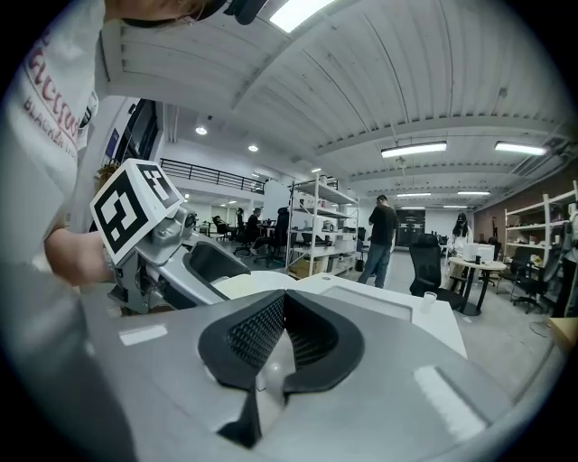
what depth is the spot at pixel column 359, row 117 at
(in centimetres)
The depth of the spot at pixel column 359, row 117 is 130.8 centimetres.
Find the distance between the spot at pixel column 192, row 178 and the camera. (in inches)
In camera coordinates, the spot at pixel column 192, row 178 has a depth of 181.6 inches.
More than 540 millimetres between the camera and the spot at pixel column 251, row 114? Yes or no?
Yes
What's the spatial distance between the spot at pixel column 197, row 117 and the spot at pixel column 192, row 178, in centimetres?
The spot at pixel column 197, row 117 and the spot at pixel column 192, row 178 are 235.4 centimetres apart.
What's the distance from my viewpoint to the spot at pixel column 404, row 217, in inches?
The distance from the camera to the spot at pixel column 404, row 217 is 156.9 inches.
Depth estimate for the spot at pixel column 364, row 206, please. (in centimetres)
The camera sees the spot at pixel column 364, row 206 at a depth of 427.9 centimetres.
